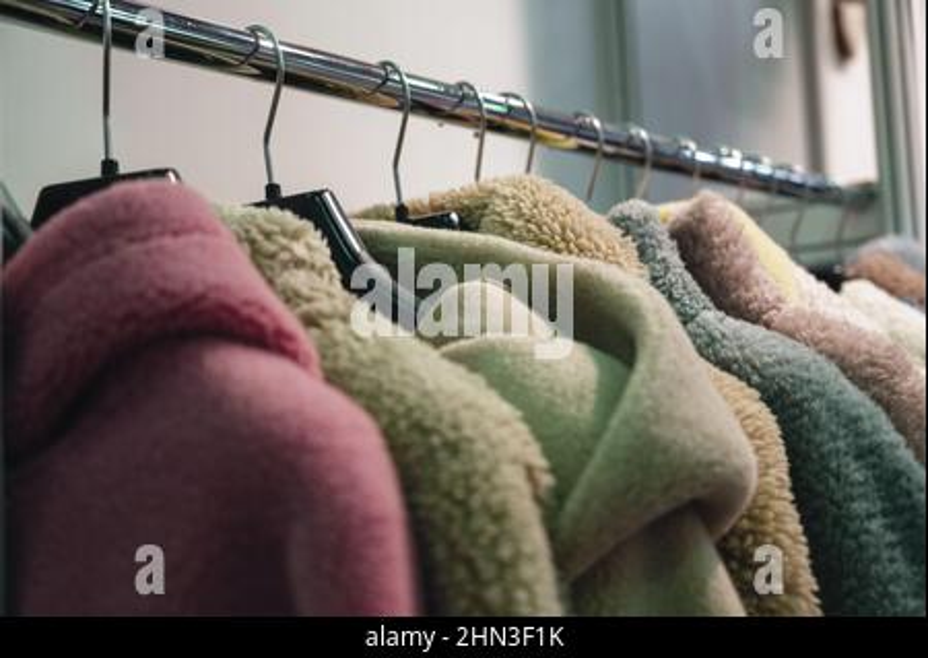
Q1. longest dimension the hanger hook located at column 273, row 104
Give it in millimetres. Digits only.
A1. 106

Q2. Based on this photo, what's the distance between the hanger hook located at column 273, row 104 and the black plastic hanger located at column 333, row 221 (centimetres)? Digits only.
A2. 16.5

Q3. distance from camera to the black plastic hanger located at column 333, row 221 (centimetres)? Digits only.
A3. 105.5

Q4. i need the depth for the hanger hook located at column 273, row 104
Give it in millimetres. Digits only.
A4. 1188

